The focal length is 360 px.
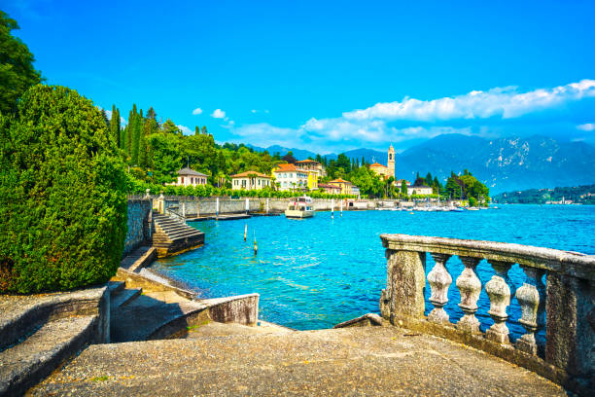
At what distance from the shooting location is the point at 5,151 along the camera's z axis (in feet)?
15.1

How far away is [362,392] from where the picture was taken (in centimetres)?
301

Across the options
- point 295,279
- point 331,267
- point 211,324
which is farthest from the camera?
point 331,267

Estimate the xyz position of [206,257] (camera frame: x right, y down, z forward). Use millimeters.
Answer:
(-7185, 4649, 28438)

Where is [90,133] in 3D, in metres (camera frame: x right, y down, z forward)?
(-2.97, -0.93, 5.16)

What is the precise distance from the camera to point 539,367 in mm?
3375

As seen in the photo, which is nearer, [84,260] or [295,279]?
[84,260]

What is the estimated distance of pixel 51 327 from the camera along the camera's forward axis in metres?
4.03

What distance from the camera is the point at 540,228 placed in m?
68.0

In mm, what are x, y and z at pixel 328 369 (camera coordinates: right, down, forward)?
(296, 1651, 3480)

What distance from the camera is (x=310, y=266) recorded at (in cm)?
2683

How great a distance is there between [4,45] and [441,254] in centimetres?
3339

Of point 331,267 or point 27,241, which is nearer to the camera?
point 27,241

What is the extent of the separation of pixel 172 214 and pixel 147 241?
9551 millimetres

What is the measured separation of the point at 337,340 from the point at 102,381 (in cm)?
252

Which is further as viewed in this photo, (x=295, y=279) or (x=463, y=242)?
(x=295, y=279)

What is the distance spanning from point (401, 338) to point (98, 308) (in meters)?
3.79

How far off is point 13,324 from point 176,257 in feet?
83.4

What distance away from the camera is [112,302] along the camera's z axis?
28.1 ft

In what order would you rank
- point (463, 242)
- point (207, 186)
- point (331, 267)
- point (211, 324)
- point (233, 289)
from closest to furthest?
point (463, 242)
point (211, 324)
point (233, 289)
point (331, 267)
point (207, 186)

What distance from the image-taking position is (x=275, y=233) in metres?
51.1

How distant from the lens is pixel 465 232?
6041cm

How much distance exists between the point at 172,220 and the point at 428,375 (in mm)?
34036
